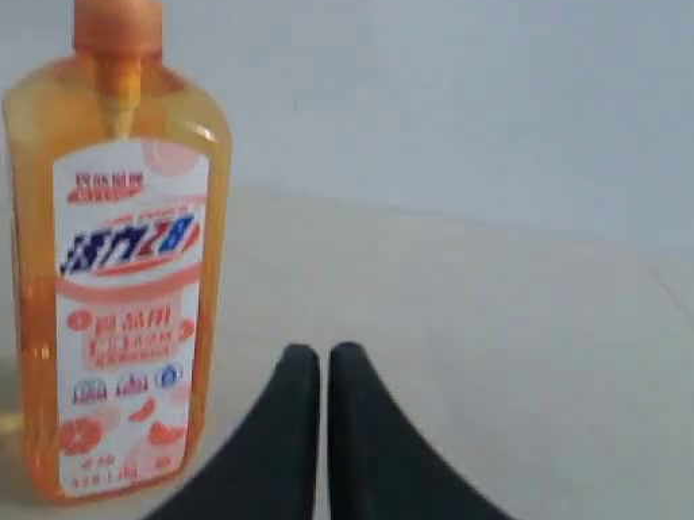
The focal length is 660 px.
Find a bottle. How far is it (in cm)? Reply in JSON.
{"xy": [120, 293], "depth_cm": 29.5}
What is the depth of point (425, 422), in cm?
42.3
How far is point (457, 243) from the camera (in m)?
0.67
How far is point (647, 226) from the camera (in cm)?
71.5
